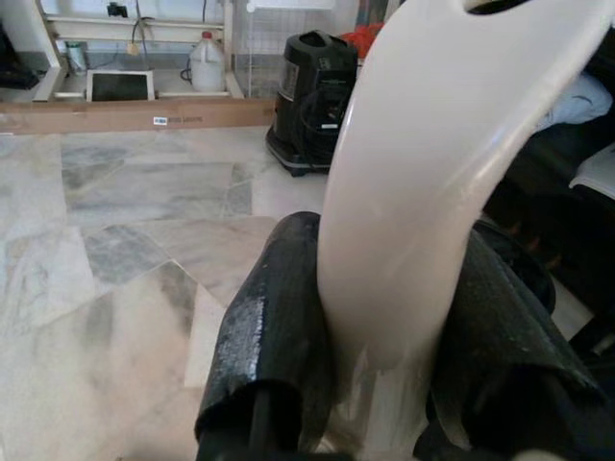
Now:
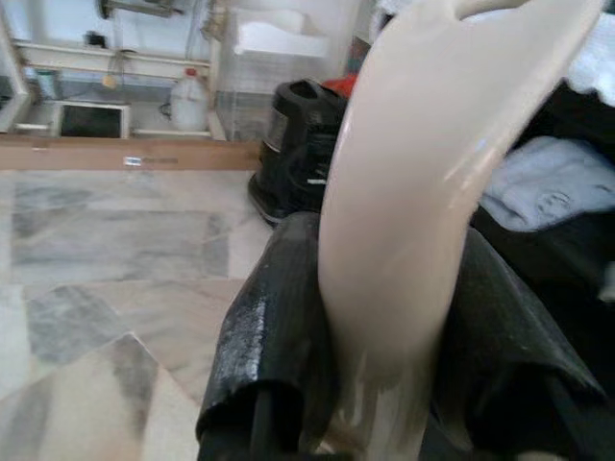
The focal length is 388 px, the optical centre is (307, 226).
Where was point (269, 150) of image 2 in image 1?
[283, 100]
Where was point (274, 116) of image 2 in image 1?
[287, 68]
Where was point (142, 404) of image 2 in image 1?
[187, 312]
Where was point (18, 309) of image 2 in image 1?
[78, 244]
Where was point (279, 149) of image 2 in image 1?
[292, 98]
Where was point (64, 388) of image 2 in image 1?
[123, 301]
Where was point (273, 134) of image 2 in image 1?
[286, 85]
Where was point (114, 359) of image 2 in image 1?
[161, 280]
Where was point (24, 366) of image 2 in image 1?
[89, 285]
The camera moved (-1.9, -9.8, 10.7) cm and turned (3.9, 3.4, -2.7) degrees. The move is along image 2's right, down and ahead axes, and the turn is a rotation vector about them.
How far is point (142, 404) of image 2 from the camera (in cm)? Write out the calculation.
Same point in image 1: (187, 312)
Lens distortion: small
Without the rotation = (187, 312) rotated by (-3.9, -3.4, 2.7) degrees = (154, 336)
Shift in y = 336 - 404 = -68 px
Pixels from centre = 336 - 226 = 110 px
Depth = (focal length × move down - pixels from centre × move ahead) / shift = (388 × (-9.8) - 110 × 10.7) / (-68) = (-3802.4 - 1177) / (-68) = -4979.4 / (-68) = 73.2 cm
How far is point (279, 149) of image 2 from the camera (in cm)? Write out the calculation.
Same point in image 1: (292, 98)
Lens distortion: small
Without the rotation = (292, 98) rotated by (-3.9, -3.4, 2.7) degrees = (275, 125)
Shift in y = 125 - 149 = -24 px
Pixels from centre = 125 - 226 = -101 px
Depth = (focal length × move down - pixels from centre × move ahead) / shift = (388 × (-9.8) - (-101) × 10.7) / (-24) = (-3802.4 - (-1080.7)) / (-24) = -2721.7 / (-24) = 113.4 cm
